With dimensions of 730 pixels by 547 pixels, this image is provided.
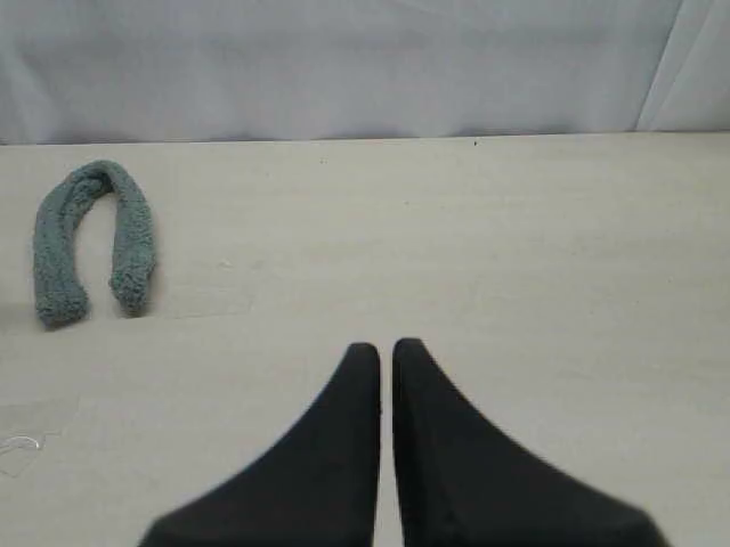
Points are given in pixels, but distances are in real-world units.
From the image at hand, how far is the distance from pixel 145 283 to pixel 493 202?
0.34 m

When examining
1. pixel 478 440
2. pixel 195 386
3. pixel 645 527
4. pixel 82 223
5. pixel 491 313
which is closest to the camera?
pixel 645 527

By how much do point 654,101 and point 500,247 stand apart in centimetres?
36.2

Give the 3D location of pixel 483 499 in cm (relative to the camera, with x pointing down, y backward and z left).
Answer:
(2.6, -5.9, -1.3)

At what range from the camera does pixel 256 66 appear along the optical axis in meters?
0.66

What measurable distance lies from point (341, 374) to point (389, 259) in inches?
15.41

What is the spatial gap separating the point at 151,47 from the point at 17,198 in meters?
0.22

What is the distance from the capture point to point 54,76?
66.1cm

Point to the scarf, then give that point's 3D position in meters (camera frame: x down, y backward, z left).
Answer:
(134, 235), at (-0.012, -0.480, 0.194)

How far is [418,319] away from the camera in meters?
0.42

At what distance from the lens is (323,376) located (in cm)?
37.8

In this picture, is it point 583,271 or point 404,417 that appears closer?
point 404,417

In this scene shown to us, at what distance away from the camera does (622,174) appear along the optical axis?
63.2cm

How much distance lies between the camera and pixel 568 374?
38.1cm

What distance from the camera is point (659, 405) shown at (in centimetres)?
36.0

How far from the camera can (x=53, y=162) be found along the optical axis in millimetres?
635

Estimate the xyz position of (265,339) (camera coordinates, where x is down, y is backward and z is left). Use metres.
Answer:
(0.064, -0.405, 0.071)

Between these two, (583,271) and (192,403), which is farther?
(583,271)
